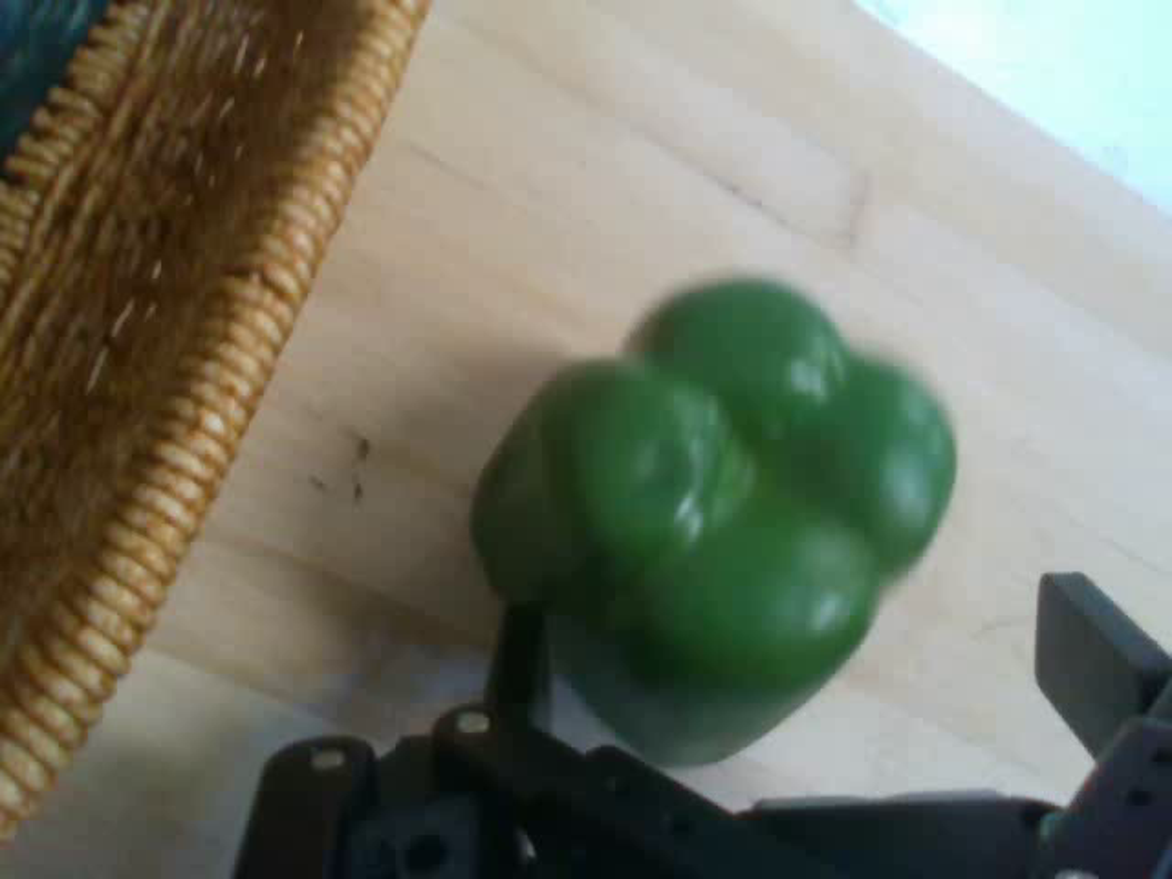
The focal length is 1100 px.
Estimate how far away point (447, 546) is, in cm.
21.5
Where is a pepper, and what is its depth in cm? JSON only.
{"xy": [709, 499], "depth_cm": 15.9}
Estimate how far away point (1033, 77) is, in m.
0.330
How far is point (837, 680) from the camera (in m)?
0.243
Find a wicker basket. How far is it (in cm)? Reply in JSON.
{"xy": [176, 184], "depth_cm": 19.3}
